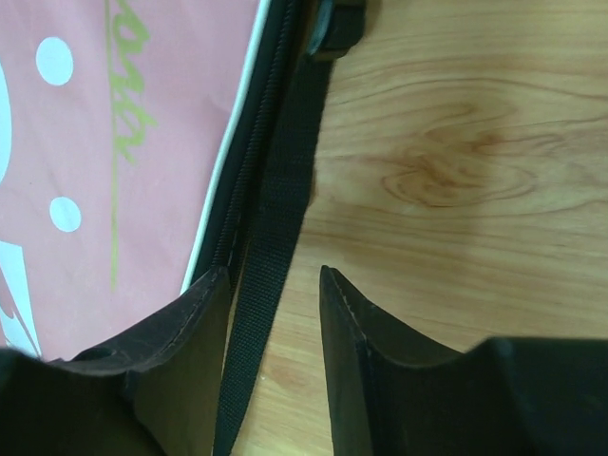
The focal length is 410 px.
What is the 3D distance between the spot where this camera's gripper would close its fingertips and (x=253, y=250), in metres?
0.024

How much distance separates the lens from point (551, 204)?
0.128 metres

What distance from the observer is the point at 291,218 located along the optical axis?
0.530 feet

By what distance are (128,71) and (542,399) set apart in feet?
0.562

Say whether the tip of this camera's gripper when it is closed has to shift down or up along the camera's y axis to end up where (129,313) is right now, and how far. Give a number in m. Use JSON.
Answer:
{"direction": "down", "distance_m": 0.027}

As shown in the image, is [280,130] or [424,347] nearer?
[424,347]

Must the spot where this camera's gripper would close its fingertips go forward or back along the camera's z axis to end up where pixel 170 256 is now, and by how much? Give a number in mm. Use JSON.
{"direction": "forward", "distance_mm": 36}

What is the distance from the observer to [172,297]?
193mm

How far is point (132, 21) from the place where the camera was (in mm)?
150

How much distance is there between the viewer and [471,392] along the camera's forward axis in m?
0.040

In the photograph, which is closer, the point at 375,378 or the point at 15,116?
the point at 375,378

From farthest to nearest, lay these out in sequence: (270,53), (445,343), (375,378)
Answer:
(445,343) → (270,53) → (375,378)

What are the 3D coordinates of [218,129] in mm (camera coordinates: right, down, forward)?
(-33, -38, 153)

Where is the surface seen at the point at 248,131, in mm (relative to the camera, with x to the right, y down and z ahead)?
(-20, -35, 145)

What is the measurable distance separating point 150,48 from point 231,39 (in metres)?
0.035

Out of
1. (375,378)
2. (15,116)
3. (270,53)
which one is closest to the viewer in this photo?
(375,378)

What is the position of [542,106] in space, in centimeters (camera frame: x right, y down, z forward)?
(6.8, -3.5, 12.0)

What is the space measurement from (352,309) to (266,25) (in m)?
0.093

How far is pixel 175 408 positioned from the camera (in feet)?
0.228

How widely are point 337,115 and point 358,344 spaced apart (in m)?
0.089

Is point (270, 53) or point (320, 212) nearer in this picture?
point (270, 53)

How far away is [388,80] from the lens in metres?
0.133

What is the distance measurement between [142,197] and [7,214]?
101mm

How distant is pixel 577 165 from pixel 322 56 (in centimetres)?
8.2

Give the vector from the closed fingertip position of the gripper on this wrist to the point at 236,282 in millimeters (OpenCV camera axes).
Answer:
(-13, 7, 28)

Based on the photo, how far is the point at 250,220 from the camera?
16.5cm

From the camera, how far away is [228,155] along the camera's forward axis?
149 mm
